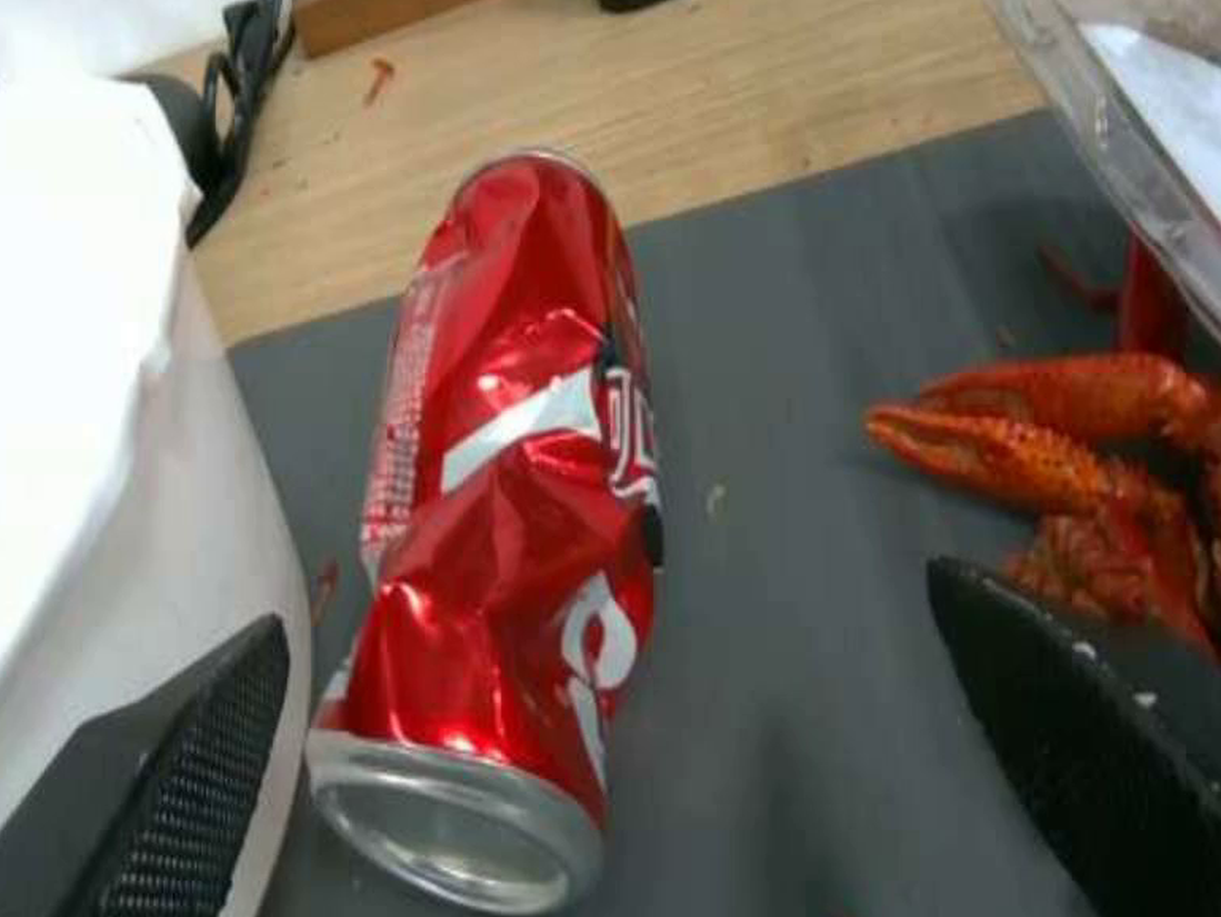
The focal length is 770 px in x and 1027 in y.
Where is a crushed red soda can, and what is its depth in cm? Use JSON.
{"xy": [509, 524], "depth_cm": 15.2}
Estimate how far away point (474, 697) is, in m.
0.13
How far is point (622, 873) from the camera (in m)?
0.17
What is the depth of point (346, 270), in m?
0.32
